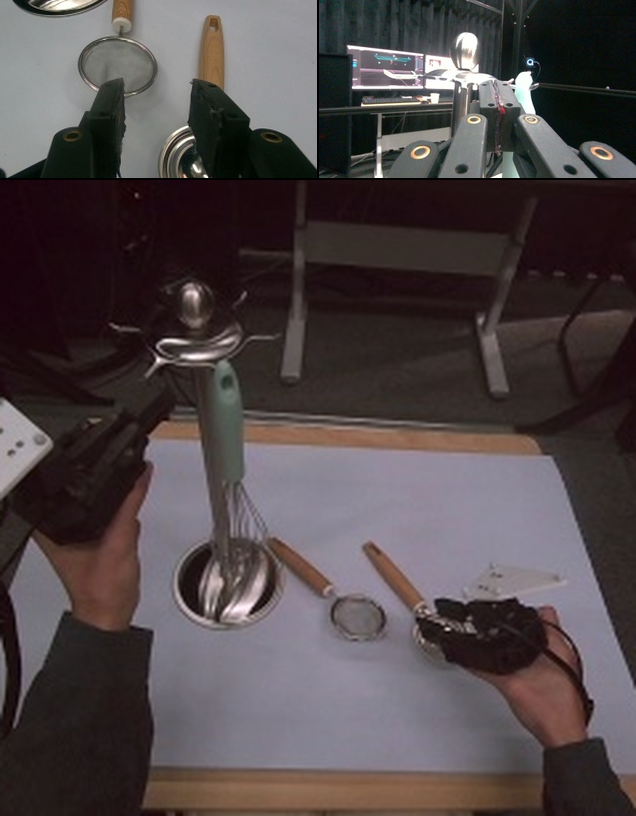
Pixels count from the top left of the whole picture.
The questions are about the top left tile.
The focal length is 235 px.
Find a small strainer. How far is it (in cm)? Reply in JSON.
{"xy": [118, 65], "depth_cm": 23.8}
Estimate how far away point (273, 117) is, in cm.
20.9
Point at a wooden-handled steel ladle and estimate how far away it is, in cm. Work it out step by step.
Pixel: (211, 51)
Opposite edges: (200, 51), (224, 52)
Apparent size = √((224 − 200)² + (52 − 51)²) = 24 px
Real size ≈ 2.3 cm
Distance from the camera = focal length × real size / apparent size = 235 × 2.3 / 24 = 22.5 cm
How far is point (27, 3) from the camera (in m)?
0.287
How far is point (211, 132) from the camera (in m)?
0.080
